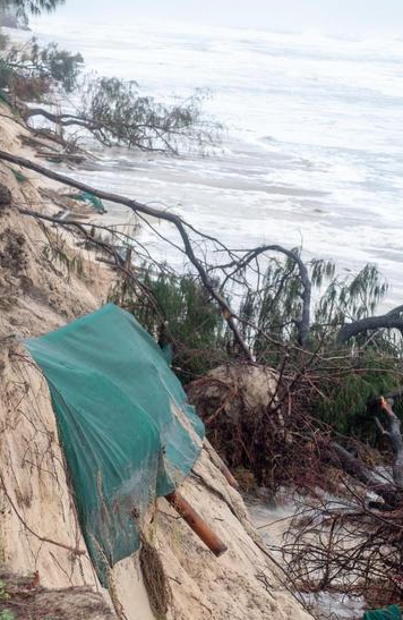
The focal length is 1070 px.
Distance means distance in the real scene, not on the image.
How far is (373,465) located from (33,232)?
15.9 feet

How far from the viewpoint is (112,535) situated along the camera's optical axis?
19.2 ft

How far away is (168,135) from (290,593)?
28270 millimetres

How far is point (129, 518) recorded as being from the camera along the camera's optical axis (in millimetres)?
6064

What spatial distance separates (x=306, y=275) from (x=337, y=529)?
3.89 metres

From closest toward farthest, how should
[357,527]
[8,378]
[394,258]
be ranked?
[8,378] < [357,527] < [394,258]

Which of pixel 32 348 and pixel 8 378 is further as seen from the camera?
pixel 32 348

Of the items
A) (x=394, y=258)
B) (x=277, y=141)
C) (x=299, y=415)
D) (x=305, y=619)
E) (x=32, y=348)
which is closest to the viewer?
(x=32, y=348)

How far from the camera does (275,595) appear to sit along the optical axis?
777cm

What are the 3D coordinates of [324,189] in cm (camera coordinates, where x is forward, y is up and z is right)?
(3325, 372, 379)

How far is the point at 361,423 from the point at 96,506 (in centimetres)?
727

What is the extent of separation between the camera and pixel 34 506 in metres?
5.01

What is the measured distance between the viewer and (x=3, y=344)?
5.71 m

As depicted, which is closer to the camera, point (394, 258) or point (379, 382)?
point (379, 382)

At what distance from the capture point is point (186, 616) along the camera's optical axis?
22.0ft

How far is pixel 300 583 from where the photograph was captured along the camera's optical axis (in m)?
9.22

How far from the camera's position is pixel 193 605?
690 cm

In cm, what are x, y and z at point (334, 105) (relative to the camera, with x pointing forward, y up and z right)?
(6286, 1193, 777)

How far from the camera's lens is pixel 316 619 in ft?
28.1

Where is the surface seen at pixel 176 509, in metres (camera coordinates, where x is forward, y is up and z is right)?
(7.27, -1.35, -0.17)

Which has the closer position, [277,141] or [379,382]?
[379,382]

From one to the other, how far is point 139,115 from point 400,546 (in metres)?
26.9

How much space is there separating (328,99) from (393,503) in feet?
192
